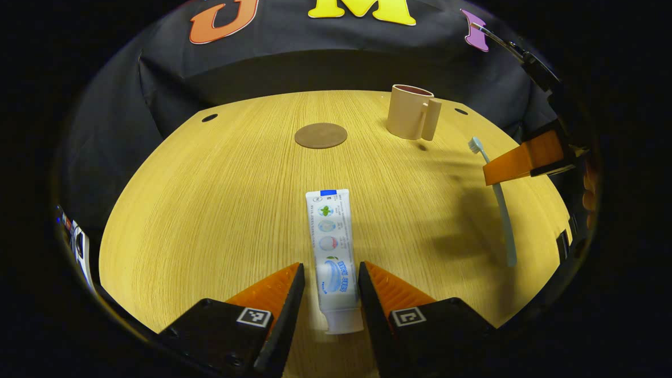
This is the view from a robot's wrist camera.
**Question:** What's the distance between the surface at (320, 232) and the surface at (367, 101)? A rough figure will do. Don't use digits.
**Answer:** Forty centimetres.

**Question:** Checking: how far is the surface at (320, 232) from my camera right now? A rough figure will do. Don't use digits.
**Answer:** Thirteen centimetres.

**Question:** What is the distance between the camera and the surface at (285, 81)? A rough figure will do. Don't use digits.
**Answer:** Forty-four centimetres.

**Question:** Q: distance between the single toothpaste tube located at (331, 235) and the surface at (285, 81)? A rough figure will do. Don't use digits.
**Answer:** Fifty-three centimetres.

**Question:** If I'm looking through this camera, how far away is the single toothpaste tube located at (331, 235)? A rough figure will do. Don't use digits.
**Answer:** Thirteen centimetres.

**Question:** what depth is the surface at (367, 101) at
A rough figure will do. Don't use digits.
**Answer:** Forty centimetres.

